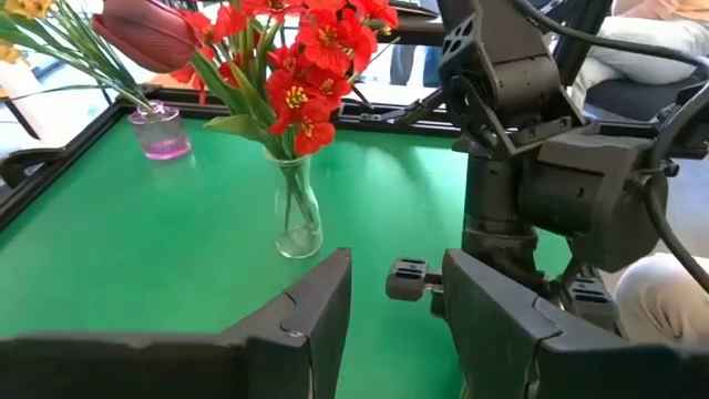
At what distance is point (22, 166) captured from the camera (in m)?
0.502

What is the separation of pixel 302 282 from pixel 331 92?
0.172 metres

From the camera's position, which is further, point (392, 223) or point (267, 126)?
point (392, 223)

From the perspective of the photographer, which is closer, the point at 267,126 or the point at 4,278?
the point at 267,126

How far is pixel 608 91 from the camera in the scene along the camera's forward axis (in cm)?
136.7

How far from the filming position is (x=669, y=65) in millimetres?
1289

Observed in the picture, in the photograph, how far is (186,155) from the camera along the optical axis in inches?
21.89

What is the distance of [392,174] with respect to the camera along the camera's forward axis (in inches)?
21.35

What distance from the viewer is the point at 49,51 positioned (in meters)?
0.398

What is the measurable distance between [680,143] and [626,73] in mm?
1478

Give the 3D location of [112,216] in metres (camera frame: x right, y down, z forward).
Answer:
(-0.320, 0.018, 0.464)

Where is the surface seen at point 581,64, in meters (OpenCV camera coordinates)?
(0.316, -0.196, 0.504)

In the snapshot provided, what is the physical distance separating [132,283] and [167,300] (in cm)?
5.2

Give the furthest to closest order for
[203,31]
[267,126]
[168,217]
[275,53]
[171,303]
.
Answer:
[168,217] > [171,303] > [267,126] > [275,53] > [203,31]

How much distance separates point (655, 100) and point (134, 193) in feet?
5.581

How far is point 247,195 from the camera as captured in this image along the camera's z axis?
499 mm

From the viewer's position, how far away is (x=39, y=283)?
0.392 m

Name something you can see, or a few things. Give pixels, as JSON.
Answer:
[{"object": "clear vase", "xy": [296, 226]}]
